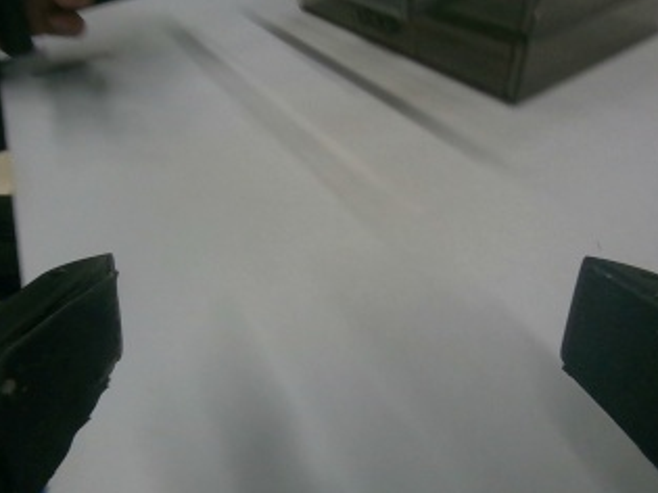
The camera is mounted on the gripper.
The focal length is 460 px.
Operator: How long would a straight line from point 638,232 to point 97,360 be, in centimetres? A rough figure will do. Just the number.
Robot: 20
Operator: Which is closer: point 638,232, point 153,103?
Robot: point 638,232
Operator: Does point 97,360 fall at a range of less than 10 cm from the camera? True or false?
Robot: true
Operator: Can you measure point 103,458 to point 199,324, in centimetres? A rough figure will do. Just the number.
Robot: 6
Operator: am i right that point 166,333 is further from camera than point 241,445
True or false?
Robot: true
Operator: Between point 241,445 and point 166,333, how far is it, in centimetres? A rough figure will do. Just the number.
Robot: 6
